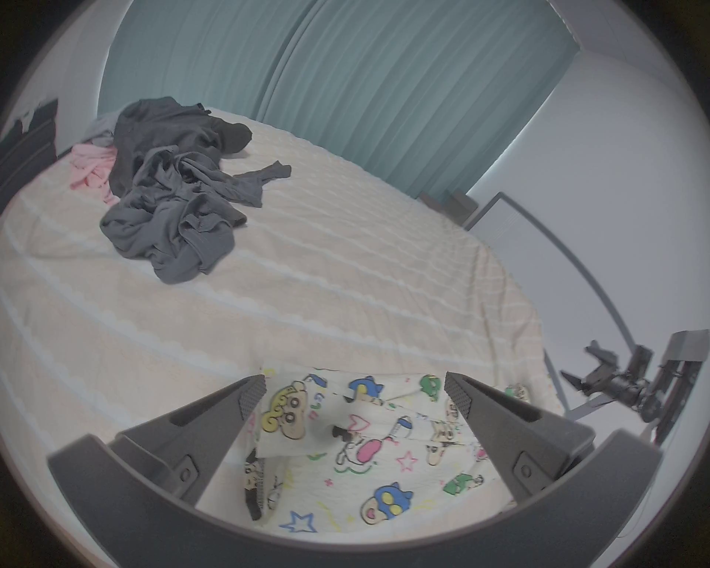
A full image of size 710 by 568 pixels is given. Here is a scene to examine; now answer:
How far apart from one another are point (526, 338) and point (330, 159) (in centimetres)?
115.0

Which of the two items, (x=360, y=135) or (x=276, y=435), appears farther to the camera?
(x=360, y=135)

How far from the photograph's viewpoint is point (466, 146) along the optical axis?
3.954 ft

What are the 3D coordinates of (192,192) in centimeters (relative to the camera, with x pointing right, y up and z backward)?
(-24.5, 13.8, -21.9)

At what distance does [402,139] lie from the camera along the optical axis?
3.794ft

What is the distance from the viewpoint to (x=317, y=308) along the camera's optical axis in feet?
0.851

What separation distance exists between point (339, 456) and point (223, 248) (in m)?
0.275

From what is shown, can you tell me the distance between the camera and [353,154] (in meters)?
1.221

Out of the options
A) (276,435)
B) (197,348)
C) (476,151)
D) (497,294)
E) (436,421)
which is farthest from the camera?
(476,151)

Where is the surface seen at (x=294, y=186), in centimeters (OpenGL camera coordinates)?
(-15.8, 25.8, -46.3)

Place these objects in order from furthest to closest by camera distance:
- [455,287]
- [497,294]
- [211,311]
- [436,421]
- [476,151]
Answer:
[476,151], [497,294], [455,287], [436,421], [211,311]

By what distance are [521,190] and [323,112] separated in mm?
1473

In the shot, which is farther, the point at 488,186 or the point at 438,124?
the point at 488,186

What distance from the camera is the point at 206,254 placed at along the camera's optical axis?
193 mm

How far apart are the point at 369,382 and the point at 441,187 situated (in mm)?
1805

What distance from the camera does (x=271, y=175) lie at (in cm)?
43.1

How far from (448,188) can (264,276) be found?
5.957ft

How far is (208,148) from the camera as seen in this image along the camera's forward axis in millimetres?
273

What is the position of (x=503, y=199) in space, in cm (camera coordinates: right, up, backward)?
(111.5, 63.7, -114.2)

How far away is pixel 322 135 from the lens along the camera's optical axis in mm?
1098

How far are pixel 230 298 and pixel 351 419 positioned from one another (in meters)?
0.190

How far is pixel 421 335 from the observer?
1.077ft
